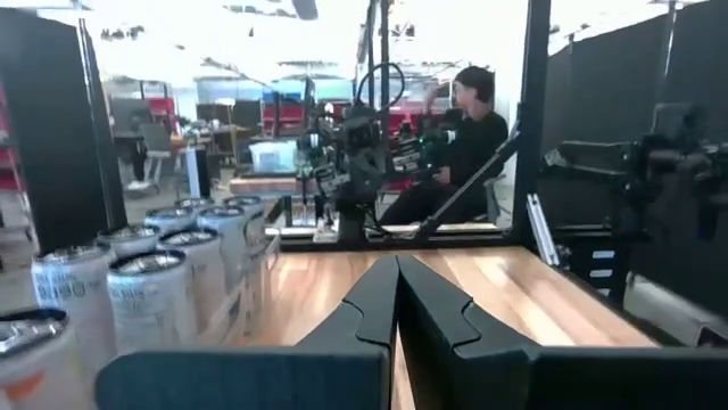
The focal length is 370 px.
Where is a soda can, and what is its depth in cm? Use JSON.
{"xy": [173, 218], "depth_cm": 41.8}
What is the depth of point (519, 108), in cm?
74.3
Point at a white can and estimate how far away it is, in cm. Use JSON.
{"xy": [150, 277], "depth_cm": 26.4}
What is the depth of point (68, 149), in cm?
226.7
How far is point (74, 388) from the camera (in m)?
0.197
